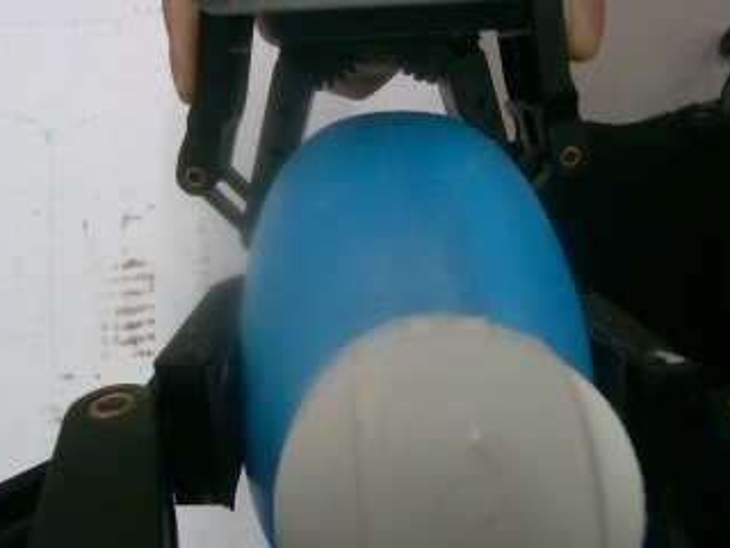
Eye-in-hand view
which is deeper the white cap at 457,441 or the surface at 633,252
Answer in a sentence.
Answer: Out of the white cap at 457,441 and the surface at 633,252, the one further from the camera is the surface at 633,252.
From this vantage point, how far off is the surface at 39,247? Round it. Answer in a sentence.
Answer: The estimated depth of the surface at 39,247 from the camera is 36 cm.
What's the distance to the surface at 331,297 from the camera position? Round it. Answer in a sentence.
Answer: From the look of it, the surface at 331,297 is 7 cm from the camera.
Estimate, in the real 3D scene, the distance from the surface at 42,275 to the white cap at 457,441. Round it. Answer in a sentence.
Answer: Going straight from the surface at 42,275 to the white cap at 457,441 covers 39 cm.
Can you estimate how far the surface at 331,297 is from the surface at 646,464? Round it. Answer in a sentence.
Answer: The Euclidean distance from the surface at 646,464 to the surface at 331,297 measures 5 cm.
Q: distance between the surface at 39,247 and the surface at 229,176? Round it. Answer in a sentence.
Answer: Measured in 3D, the distance from the surface at 39,247 to the surface at 229,176 is 31 cm.
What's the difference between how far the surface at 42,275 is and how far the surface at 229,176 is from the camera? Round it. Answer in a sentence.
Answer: How much farther the surface at 42,275 is than the surface at 229,176 from the camera: 22 cm.
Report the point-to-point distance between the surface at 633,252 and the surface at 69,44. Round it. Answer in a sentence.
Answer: Going straight from the surface at 633,252 to the surface at 69,44 covers 49 cm.
